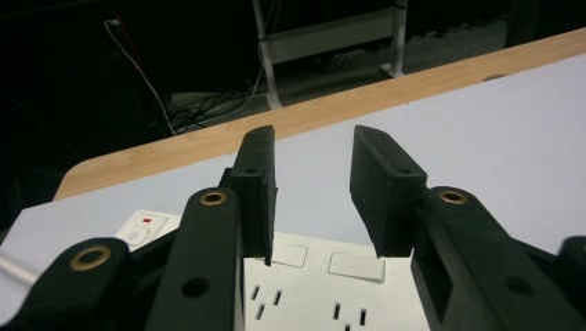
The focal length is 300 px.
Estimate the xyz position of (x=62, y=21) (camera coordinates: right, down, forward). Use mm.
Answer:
(-687, -432, 887)

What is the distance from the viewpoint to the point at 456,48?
2178mm

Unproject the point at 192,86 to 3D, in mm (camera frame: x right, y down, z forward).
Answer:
(-665, -528, 1984)

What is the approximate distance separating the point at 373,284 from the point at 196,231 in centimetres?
12.3

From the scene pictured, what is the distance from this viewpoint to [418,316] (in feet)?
0.469

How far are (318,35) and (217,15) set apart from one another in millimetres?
602

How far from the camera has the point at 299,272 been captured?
6.66 inches

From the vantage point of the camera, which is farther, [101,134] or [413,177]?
[101,134]

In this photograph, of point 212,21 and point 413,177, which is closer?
point 413,177

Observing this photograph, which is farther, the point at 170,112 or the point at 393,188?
the point at 170,112

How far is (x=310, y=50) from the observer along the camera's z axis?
1.774 m

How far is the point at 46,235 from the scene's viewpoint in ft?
0.846

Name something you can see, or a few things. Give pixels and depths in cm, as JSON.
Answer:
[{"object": "rocker switch", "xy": [141, 231], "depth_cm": 20.7}]

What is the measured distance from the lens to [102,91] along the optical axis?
124.2cm

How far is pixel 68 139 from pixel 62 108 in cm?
12.2

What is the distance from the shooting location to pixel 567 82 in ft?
1.094

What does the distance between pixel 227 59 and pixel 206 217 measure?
1.998 meters

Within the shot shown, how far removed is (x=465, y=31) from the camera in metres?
2.435
